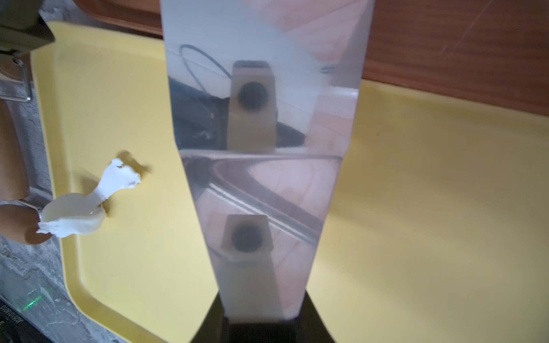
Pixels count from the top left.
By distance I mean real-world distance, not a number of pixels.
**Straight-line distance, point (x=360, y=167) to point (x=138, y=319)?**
about 27.1 cm

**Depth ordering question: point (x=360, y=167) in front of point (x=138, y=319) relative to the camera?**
yep

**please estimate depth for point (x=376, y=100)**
about 10.1 cm

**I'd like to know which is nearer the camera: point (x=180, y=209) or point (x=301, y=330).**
point (x=301, y=330)

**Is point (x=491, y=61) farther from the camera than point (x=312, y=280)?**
nope

